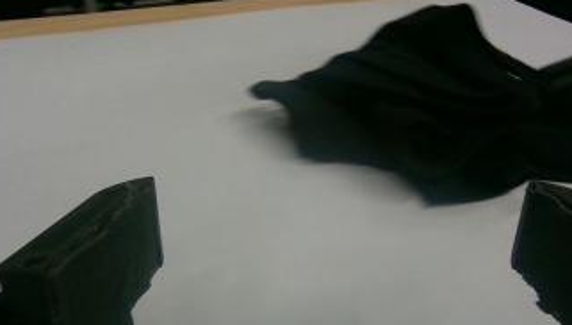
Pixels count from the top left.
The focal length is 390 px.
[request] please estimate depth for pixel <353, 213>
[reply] approximately 0.221 m
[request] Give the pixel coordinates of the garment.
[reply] <448, 102>
